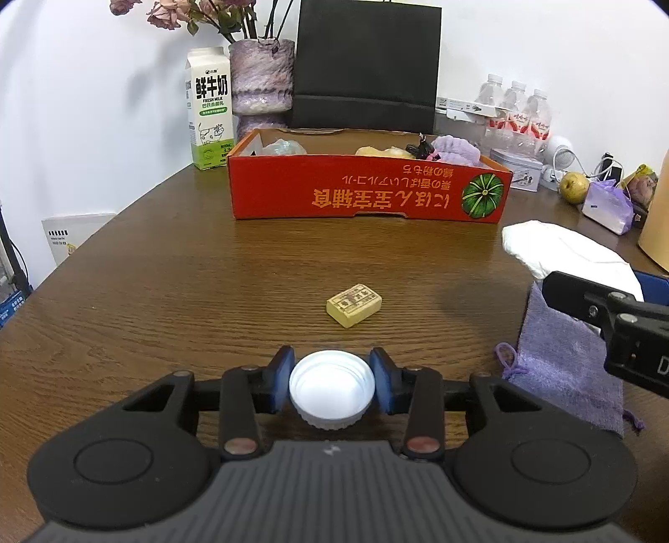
Would it be wrong to call the block at x=351, y=306 the larger one compared with the milk carton at x=208, y=64?
=> yes
Which would use up less space in a suitcase: the milk carton at x=208, y=64 or the block at x=351, y=306?
=> the block
